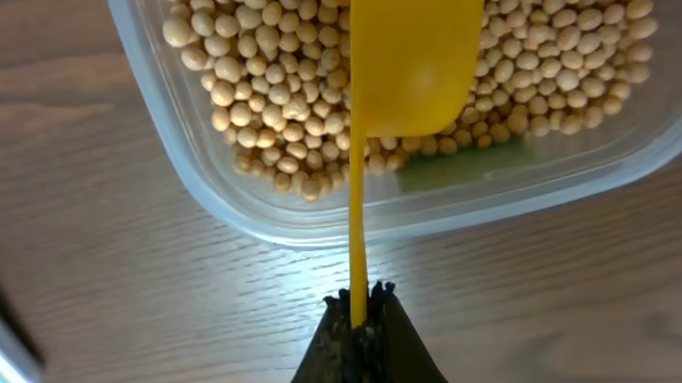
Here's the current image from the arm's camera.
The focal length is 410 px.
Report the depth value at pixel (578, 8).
123 millimeters

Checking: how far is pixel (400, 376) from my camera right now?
62 millimeters

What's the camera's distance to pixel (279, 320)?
227 millimeters

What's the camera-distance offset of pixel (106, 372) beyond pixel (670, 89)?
128 millimeters

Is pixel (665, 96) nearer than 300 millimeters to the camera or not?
yes

